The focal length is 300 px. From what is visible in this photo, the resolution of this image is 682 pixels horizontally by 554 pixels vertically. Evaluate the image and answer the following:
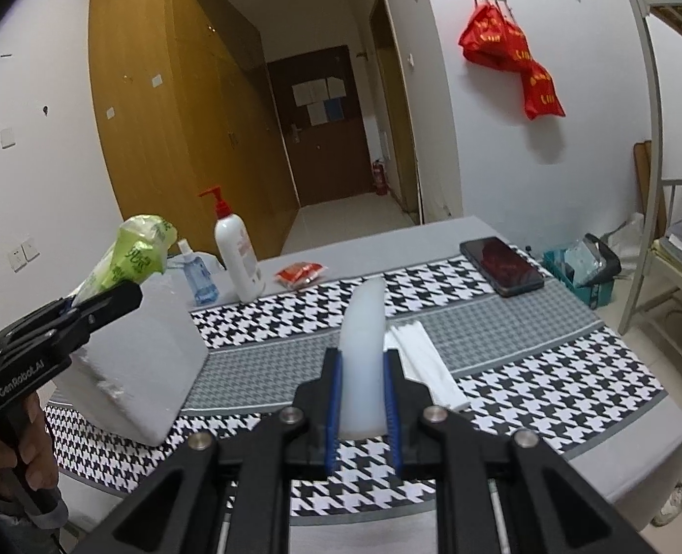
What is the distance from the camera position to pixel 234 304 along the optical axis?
0.508 meters

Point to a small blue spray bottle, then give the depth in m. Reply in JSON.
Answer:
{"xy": [198, 276], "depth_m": 0.516}

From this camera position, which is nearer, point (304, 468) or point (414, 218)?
point (304, 468)

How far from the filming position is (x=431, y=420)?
0.071m

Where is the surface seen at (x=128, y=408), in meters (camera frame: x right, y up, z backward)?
(-0.218, -0.130, -0.228)

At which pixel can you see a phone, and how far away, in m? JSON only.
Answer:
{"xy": [500, 264], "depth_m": 0.406}

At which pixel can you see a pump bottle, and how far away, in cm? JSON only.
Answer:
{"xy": [234, 254], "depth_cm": 45.9}

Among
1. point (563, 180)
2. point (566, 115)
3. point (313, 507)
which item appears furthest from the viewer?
point (563, 180)

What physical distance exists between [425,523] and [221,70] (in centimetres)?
250.7

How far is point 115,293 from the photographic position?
14.1cm

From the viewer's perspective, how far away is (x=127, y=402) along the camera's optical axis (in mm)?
228

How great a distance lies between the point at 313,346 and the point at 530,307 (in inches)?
11.03

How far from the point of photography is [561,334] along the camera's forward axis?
0.271m

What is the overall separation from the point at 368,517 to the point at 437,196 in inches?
70.94

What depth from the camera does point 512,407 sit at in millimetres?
222

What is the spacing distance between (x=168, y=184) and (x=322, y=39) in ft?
9.841

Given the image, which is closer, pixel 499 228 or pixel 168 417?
pixel 168 417

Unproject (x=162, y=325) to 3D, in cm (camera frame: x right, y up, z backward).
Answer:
(-21.3, -5.7, -30.9)

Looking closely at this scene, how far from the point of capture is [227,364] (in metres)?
0.369

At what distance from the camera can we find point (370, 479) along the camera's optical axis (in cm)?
20.2

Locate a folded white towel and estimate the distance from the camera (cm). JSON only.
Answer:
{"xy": [425, 354], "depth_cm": 28.6}

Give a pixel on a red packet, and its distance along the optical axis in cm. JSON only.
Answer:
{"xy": [299, 273], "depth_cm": 49.7}

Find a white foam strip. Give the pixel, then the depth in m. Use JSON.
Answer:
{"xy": [363, 353], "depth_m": 0.120}
